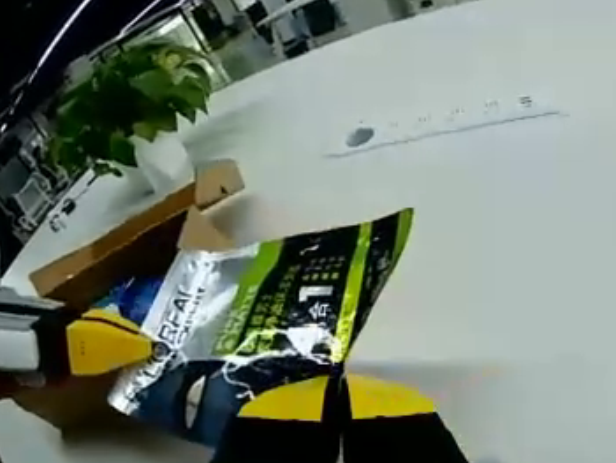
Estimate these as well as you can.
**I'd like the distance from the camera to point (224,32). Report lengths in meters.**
Its depth is about 5.050 m.

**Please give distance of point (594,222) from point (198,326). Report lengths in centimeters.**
Estimated: 27.0 cm.

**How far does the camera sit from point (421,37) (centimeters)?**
67.3 cm from the camera.

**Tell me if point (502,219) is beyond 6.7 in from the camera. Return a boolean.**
True

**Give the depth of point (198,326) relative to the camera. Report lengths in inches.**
Roughly 6.9 in.

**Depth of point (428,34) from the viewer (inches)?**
Maybe 26.5 in.

